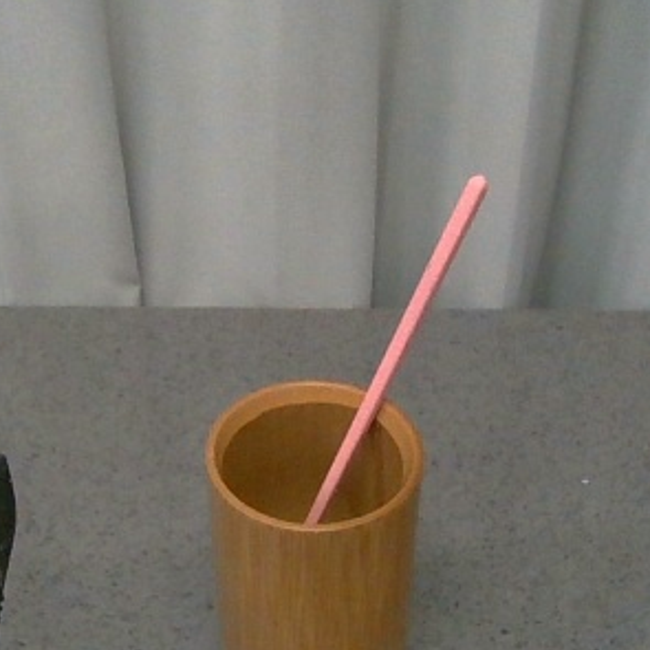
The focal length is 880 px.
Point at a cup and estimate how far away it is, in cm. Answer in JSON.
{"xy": [313, 596], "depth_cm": 30.8}
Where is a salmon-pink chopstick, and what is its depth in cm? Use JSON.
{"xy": [470, 199], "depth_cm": 32.0}
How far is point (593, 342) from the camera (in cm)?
60.1
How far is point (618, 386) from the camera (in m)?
0.560
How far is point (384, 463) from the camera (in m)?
0.349
